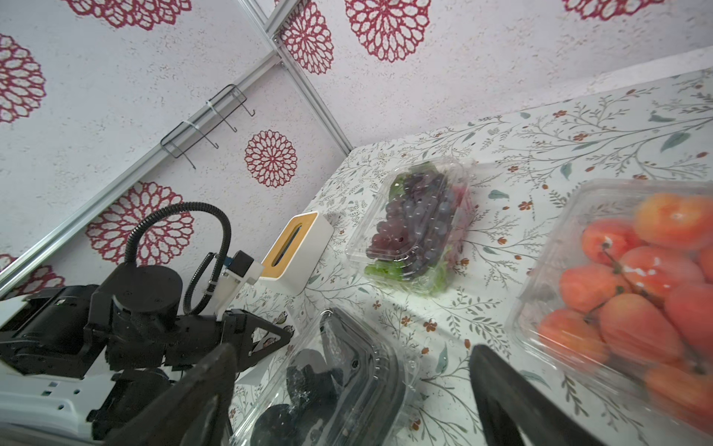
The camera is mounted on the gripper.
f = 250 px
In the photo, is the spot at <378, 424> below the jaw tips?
yes

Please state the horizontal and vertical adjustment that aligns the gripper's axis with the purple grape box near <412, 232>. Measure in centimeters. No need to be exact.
right 8 cm and down 8 cm

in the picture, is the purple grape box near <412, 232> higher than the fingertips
yes

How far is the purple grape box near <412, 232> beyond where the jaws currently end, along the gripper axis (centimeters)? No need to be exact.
roughly 23 cm

